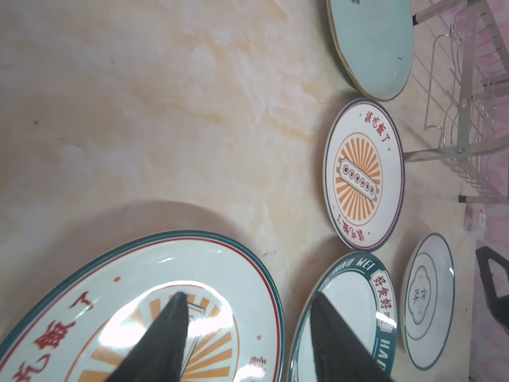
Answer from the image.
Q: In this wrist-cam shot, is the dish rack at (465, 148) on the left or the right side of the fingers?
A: right
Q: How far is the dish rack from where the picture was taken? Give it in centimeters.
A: roughly 29.4 cm
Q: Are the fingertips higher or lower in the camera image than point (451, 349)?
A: higher
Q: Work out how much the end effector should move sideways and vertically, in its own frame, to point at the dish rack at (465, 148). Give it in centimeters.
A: 27.7 cm right, then 2.0 cm down
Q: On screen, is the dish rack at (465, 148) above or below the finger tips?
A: above
